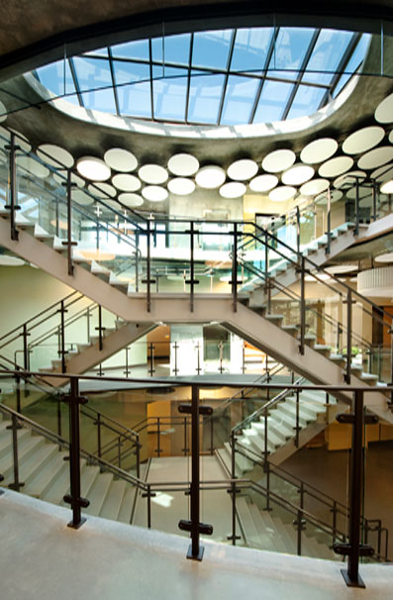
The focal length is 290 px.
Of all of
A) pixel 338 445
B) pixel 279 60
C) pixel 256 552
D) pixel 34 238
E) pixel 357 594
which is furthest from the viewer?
pixel 34 238

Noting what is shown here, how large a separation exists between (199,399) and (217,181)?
27.3ft

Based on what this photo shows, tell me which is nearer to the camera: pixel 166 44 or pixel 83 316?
pixel 166 44

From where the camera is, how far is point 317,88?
7680 mm

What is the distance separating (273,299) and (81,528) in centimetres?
376

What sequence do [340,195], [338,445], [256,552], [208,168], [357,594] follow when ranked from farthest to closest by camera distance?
[208,168] → [340,195] → [338,445] → [256,552] → [357,594]

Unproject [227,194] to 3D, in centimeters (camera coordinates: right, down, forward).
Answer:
(100, -343, 939)

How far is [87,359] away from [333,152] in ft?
26.3

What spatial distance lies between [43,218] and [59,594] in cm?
405

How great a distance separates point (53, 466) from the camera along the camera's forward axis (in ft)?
11.5

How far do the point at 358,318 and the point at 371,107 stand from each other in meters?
5.41

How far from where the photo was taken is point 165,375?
757cm

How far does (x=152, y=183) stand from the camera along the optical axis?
28.8ft

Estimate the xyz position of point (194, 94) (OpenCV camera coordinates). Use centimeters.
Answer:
(-5, -561, 788)

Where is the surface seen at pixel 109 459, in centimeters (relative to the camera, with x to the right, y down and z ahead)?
(-115, 211, 380)

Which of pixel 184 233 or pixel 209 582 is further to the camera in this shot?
pixel 184 233

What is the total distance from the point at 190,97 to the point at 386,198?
225 inches

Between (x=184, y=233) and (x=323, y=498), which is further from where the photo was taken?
(x=184, y=233)

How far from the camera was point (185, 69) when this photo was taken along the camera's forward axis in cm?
301

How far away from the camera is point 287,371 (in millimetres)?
7367

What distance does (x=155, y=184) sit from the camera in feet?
29.1

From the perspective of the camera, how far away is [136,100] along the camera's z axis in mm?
7715

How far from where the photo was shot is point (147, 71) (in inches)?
114
